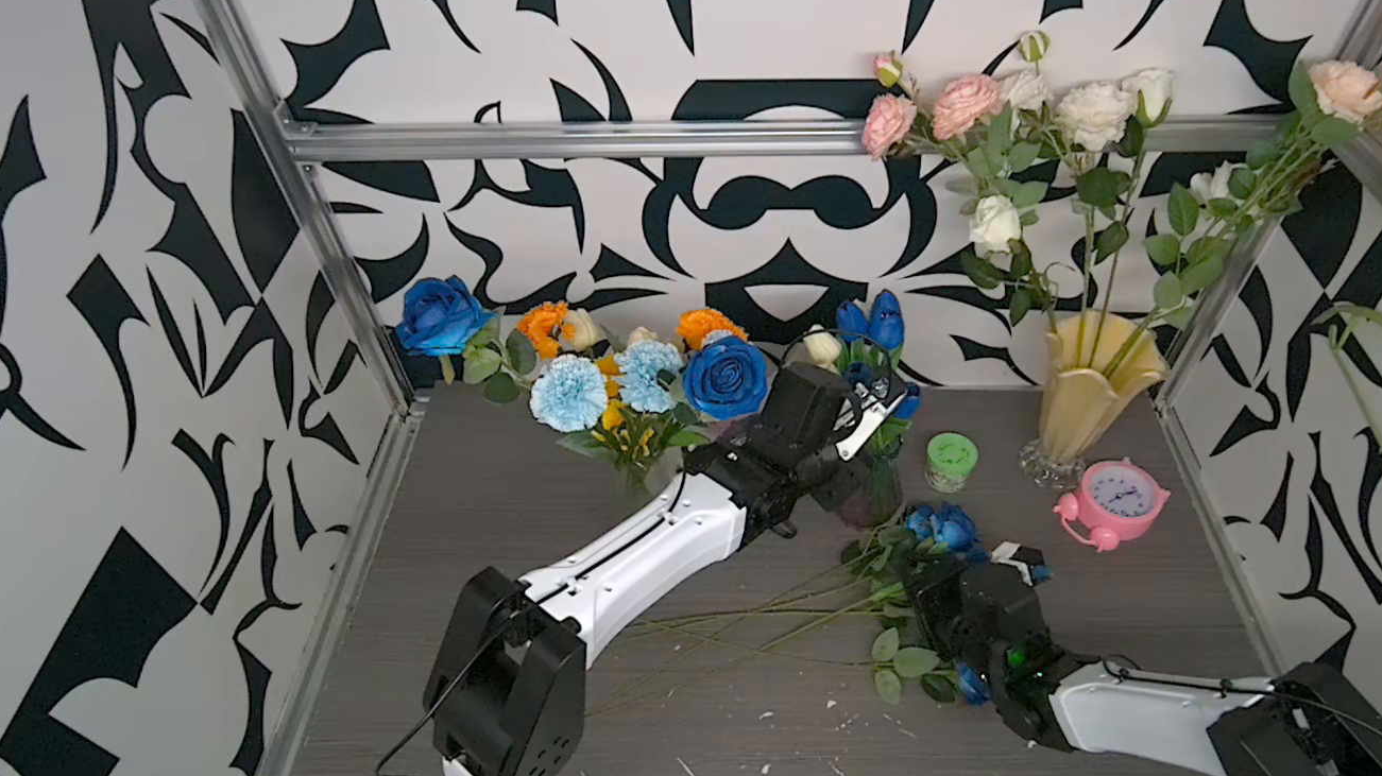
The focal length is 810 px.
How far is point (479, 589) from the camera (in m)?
0.510
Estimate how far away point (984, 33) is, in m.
0.880
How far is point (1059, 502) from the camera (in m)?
1.096
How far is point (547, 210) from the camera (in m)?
1.047
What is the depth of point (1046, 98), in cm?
88.0
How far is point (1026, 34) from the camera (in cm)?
86.9
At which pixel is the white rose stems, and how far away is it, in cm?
(1099, 122), 87.1 cm
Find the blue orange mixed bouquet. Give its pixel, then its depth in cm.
(625, 392), 73.5 cm
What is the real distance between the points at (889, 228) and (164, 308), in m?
0.824
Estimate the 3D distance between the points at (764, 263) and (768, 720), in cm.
60.2
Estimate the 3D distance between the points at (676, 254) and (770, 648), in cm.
54.2
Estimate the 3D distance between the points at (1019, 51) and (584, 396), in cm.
60.9
